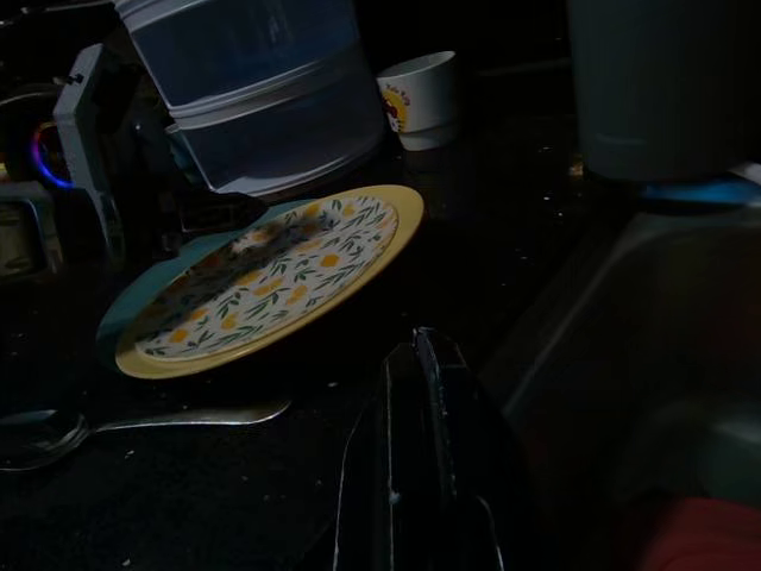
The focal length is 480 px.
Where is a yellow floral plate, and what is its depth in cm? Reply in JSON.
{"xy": [291, 268], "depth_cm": 31.6}
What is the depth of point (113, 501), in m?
0.21
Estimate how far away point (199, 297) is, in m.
0.32
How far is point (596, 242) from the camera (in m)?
0.31
